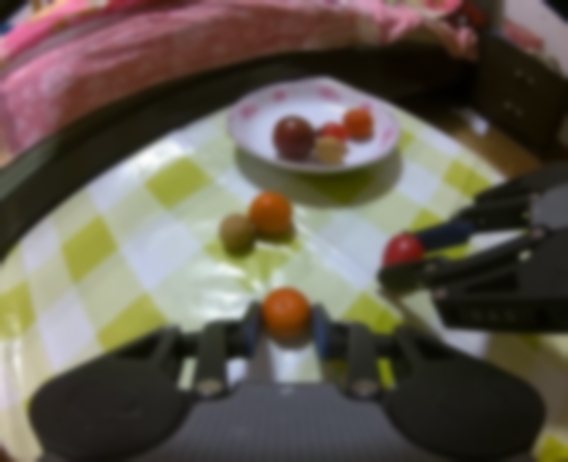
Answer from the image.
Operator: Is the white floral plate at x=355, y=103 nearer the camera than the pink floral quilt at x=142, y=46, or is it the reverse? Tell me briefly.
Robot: The pink floral quilt is nearer.
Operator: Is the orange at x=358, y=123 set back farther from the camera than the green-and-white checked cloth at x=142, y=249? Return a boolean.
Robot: True
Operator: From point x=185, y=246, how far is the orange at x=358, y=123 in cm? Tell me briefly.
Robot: Approximately 21.3 cm.
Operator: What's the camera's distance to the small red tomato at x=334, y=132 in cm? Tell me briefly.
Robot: It's about 24.3 cm away.
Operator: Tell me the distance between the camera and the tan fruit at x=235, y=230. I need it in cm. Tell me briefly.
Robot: It's 18.8 cm away.
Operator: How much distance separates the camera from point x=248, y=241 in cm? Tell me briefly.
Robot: Close to 20.5 cm.
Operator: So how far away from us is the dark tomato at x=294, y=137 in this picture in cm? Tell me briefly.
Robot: Depth: 22.3 cm.
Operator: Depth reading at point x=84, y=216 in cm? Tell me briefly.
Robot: 21.4 cm or so.
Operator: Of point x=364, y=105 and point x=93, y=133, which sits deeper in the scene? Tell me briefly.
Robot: That would be point x=364, y=105.
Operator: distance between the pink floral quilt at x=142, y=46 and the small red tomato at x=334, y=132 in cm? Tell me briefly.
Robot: Close to 24.2 cm.
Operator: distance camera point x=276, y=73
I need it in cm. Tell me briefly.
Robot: 33.0 cm or so.
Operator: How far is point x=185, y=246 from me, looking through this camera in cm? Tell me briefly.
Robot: Looks like 20.2 cm.
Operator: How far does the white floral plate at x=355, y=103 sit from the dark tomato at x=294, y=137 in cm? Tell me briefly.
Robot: 13.4 cm or so.
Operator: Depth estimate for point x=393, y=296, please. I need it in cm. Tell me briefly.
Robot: 17.9 cm, roughly.
